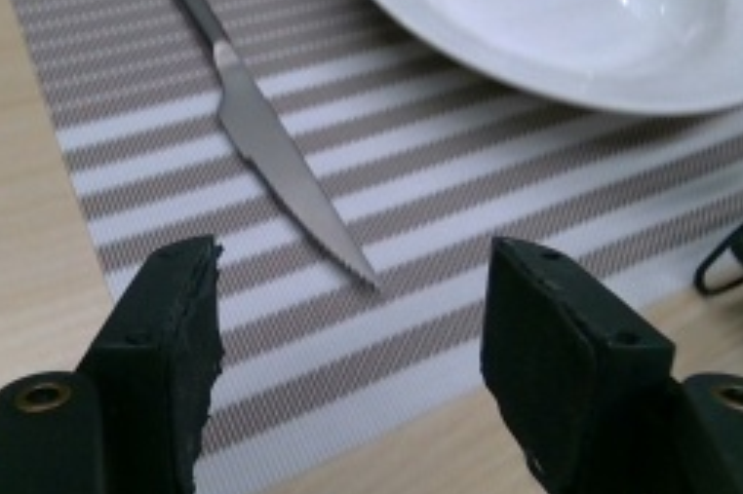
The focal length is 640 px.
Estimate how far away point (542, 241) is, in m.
0.233
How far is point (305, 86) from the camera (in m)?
0.265
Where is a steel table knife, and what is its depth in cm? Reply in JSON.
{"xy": [267, 127], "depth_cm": 24.6}
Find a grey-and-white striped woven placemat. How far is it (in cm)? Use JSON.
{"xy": [384, 314], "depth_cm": 21.0}
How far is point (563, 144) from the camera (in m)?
0.261
